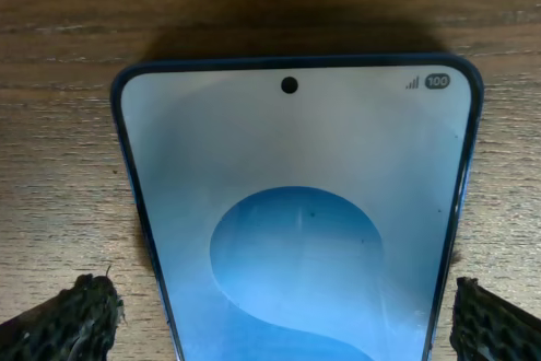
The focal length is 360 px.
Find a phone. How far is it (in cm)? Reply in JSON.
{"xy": [297, 155], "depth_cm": 7.9}
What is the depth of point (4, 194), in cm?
9.7
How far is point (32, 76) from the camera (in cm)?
8.3
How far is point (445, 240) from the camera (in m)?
0.09
